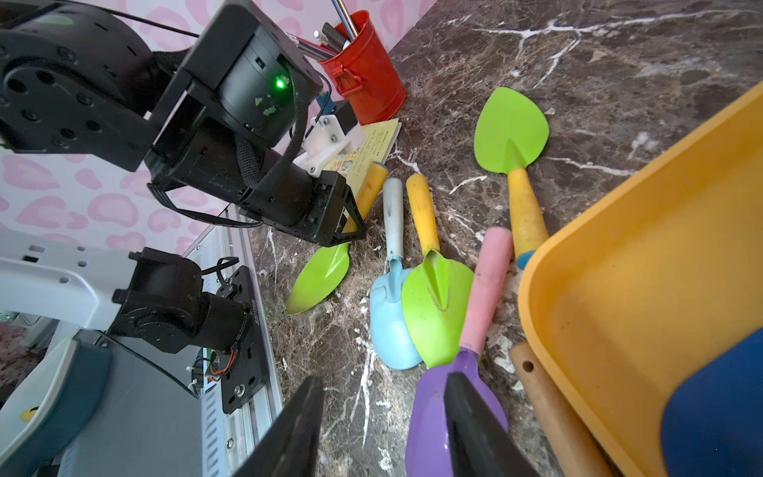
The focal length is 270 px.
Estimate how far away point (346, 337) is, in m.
0.295
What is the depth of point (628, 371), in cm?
16.7
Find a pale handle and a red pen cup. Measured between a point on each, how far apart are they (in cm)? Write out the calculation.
Pale handle: pixel (393, 184), depth ≈ 32.2 cm
Red pen cup: pixel (361, 72), depth ≈ 37.2 cm
Offset in the image plane ≈ 16.1 cm
Depth offset = 37.2 − 32.2 = 5.0 cm
Total distance = √(offset in the image plane² + depth offset²) = √(16.1² + 5.0²) = 16.9 cm
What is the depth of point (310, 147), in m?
0.267
